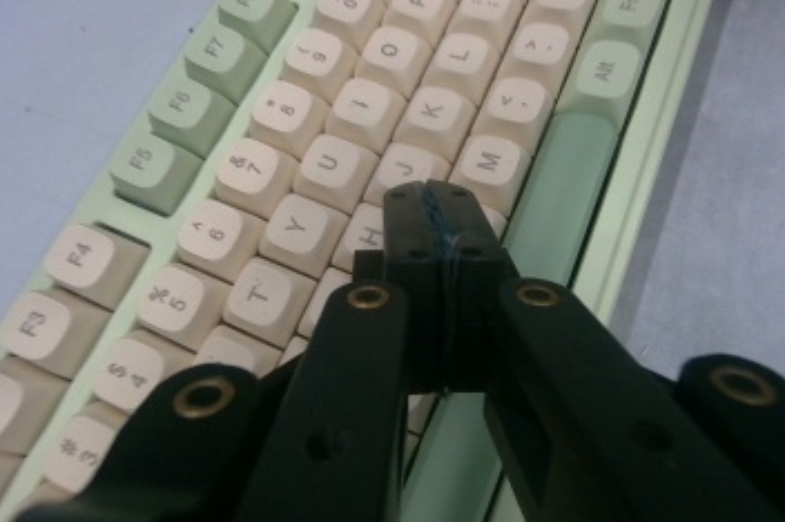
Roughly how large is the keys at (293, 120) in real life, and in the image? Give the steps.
Real size ≈ 1.8 cm
Opposite edges: (257, 104), (319, 131)
Apparent size = √((319 − 257)² + (131 − 104)²) = 68 px
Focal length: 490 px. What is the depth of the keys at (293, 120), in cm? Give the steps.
Distance = focal length × real size / apparent size = 490 × 1.8 / 68 = 13.0 cm
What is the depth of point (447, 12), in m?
0.139
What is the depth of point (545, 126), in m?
0.126
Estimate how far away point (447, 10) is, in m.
0.139
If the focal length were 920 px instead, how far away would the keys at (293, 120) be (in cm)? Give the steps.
Distance = focal length × real size / apparent size = 920 × 1.8 / 68 = 24.4 cm
